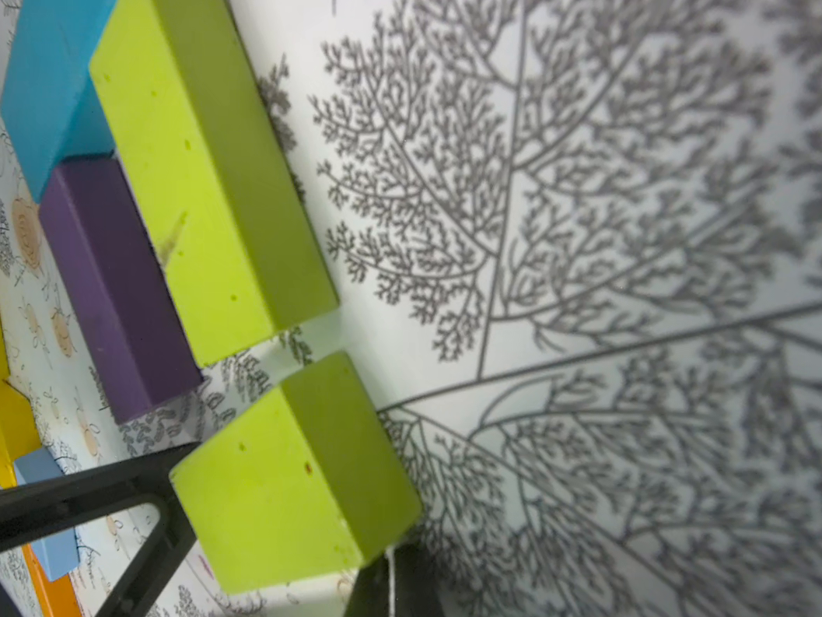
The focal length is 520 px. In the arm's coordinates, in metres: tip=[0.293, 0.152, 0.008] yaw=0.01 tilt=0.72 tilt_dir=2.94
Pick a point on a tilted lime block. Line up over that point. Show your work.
Tilted lime block: at (295, 479)
Where the gripper would land: (401, 562)
Gap right in the image ~ -0.010 m
Gap up in the image ~ 0.021 m
Image right, in the arm's axes = (cos(yaw), sin(yaw)) = (cos(0.01), sin(0.01)) = (1.000, 0.010)
Image up, in the arm's axes = (-sin(yaw), cos(yaw)) = (-0.010, 1.000)
Move = gap right * image right + gap up * image up = -0.010 * (1.000, 0.010) + 0.021 * (-0.010, 1.000) = (-0.010, 0.021) m
Goal = tip + move = (0.293, 0.152) + (-0.010, 0.021) = (0.283, 0.173) m
Distance to move = sqrt((-0.010)**2 + 0.021**2) = 0.023 m
Lined up already (within 0.02 m)? 0.023 >= 0.02, so no
